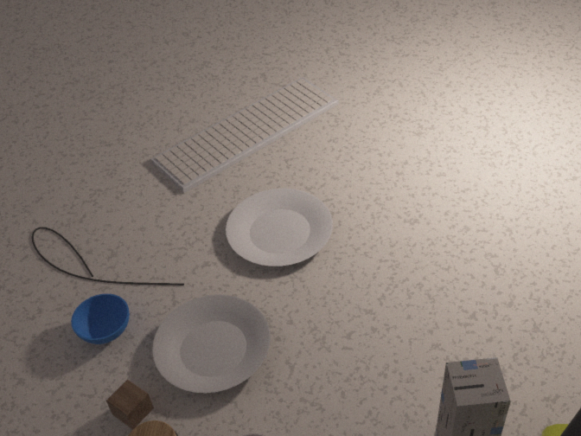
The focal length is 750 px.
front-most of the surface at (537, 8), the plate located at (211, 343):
the plate located at (211, 343)
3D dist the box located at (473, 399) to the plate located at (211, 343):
49 centimetres
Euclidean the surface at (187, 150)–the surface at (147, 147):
10 centimetres
